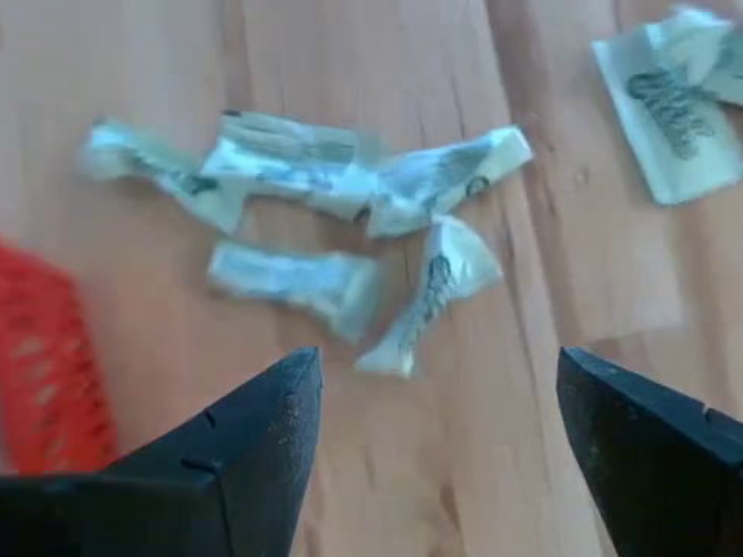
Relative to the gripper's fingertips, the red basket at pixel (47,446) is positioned 10.4 cm left, 3.2 cm down and 1.2 cm forward.
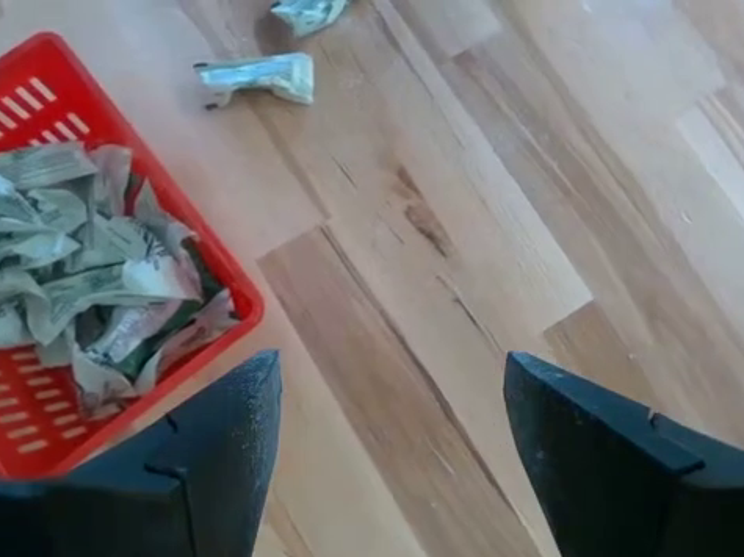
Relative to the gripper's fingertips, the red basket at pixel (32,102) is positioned 15.2 cm left, 5.2 cm up and 14.0 cm forward.
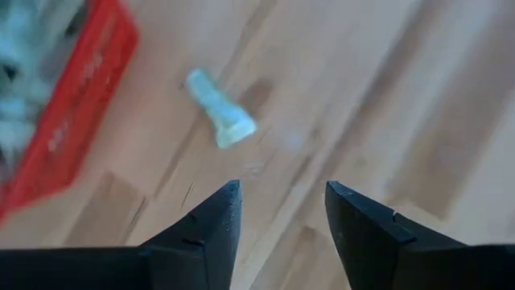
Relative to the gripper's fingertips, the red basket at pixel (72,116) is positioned 12.6 cm left, 1.7 cm up and 5.7 cm forward.
